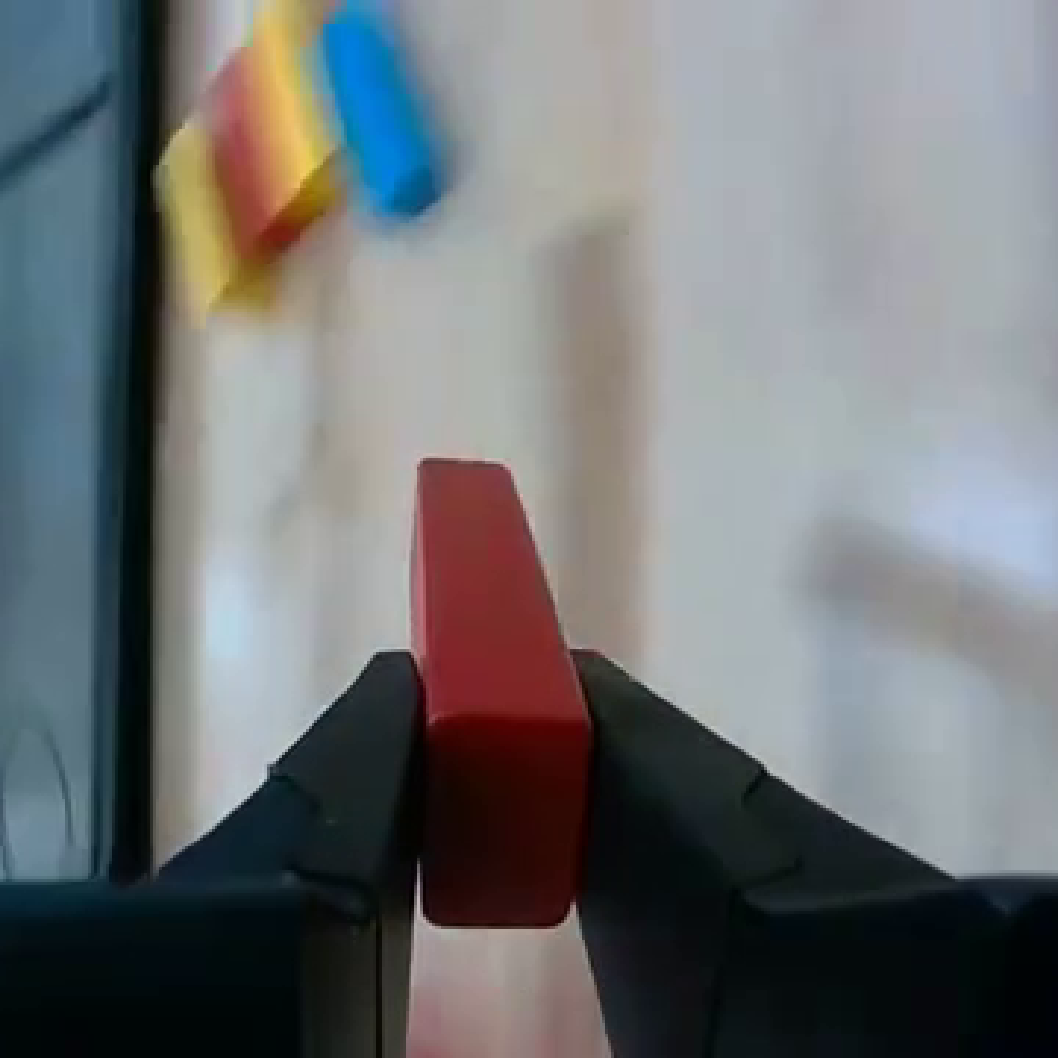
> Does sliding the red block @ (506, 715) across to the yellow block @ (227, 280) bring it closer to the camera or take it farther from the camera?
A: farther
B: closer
A
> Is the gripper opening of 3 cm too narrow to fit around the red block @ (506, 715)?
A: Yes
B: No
B
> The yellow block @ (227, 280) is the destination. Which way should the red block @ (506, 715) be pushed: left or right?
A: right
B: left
B
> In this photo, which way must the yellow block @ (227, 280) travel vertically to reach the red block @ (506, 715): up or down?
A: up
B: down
B
